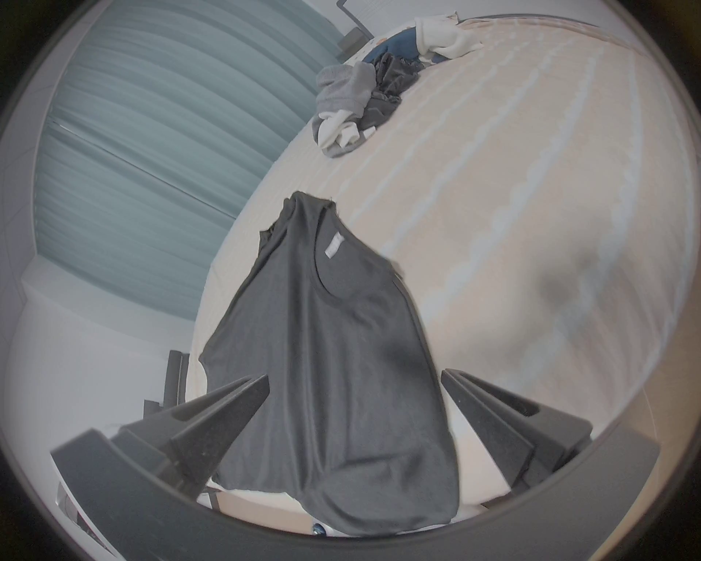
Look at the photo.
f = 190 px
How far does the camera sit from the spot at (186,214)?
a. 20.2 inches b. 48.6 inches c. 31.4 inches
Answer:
b.
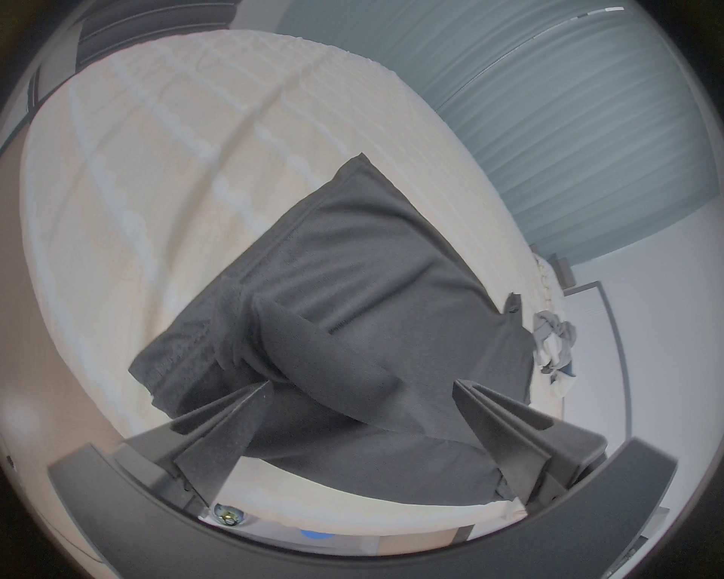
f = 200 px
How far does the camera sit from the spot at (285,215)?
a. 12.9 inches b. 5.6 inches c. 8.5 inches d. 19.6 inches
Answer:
b.
